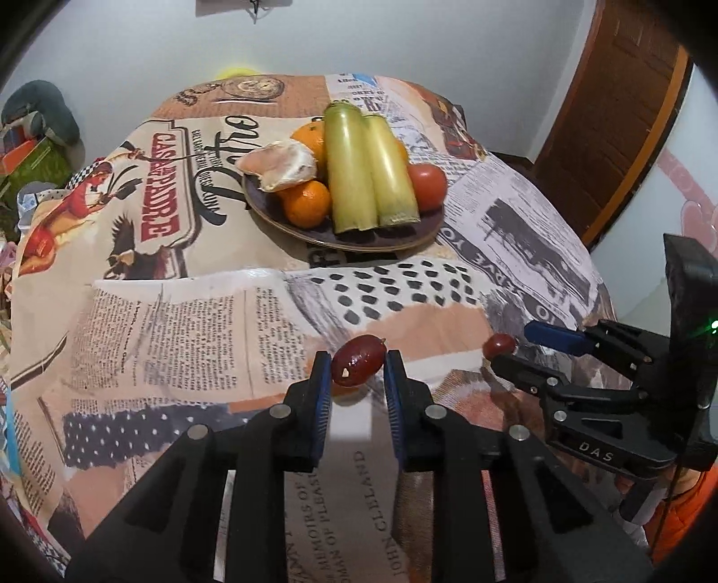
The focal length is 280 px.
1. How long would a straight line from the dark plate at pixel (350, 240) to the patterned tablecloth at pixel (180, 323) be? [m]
About 0.136 m
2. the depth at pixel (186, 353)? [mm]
About 146 mm
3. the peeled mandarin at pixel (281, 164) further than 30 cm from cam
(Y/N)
N
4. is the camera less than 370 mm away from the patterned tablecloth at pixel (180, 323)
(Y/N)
Y
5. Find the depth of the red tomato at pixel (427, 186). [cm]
About 22.7 cm
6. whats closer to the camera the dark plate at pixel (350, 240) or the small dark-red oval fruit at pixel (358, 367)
The small dark-red oval fruit
